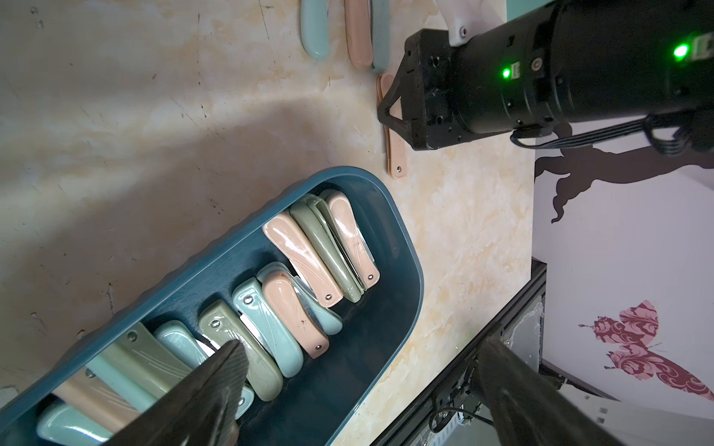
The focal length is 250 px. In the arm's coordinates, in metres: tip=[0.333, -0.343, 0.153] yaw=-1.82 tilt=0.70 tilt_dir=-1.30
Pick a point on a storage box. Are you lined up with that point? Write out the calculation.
Storage box: pixel (389, 320)
Spot straight below the gripper: (265, 267)
Gap right in the picture ≈ 0.106 m
Gap up in the picture ≈ -0.064 m
Picture right, in the arm's axes = (cos(yaw), sin(yaw)) = (cos(-1.82), sin(-1.82)) = (-0.247, -0.969)
Picture up, in the arm's axes = (-sin(yaw), cos(yaw)) = (0.969, -0.247)
Move = gap right × picture right + gap up × picture up = 0.106 × (-0.247, -0.969) + (-0.064) × (0.969, -0.247) = (-0.088, -0.087) m
Goal = tip + move = (0.333, -0.343) + (-0.088, -0.087) = (0.245, -0.430) m
Distance to move = √((-0.088)² + (-0.087)²) = 0.124 m
Lined up (within 0.02 m)? 0.124 ≥ 0.02, so no
